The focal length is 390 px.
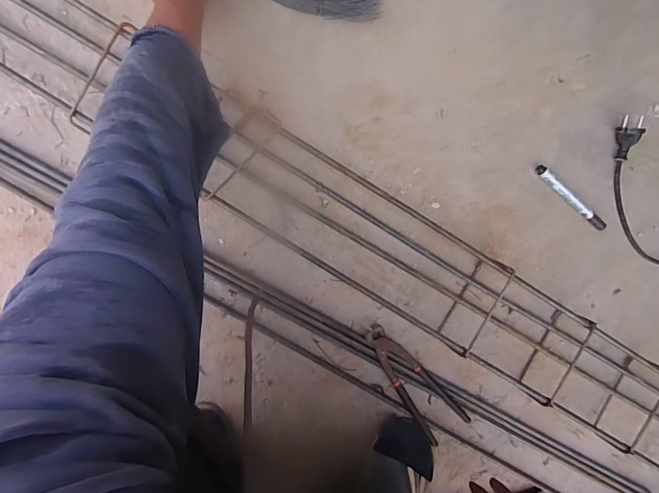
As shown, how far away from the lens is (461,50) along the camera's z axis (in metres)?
0.554

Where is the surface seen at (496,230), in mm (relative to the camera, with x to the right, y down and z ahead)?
(254, -24, 585)

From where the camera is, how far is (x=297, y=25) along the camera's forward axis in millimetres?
528

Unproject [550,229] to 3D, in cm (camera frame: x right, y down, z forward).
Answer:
(34.4, -2.7, 59.9)

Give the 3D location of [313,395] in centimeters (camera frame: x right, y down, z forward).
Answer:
(-2.5, 23.4, 60.3)

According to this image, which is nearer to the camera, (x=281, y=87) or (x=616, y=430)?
(x=281, y=87)

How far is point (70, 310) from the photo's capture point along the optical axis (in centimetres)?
21.5

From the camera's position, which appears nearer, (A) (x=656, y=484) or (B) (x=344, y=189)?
(B) (x=344, y=189)

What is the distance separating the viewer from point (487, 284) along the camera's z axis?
1.939 ft

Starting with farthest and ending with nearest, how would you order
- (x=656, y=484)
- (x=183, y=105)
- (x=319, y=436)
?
1. (x=656, y=484)
2. (x=319, y=436)
3. (x=183, y=105)

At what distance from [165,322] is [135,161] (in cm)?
12.3

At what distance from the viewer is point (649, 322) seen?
2.078 ft

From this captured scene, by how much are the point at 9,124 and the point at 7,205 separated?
0.106m

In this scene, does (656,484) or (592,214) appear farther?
(656,484)

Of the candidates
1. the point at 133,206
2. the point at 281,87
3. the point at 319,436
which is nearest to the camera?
the point at 133,206

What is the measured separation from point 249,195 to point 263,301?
158 millimetres

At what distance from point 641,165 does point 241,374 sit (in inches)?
27.42

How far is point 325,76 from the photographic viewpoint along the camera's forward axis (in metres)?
0.539

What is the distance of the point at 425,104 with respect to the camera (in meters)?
0.558

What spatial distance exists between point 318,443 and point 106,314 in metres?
0.499

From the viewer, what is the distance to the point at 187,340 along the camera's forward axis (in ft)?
0.839

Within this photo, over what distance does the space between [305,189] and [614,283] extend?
1.713 feet

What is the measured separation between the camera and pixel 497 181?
1.930 ft
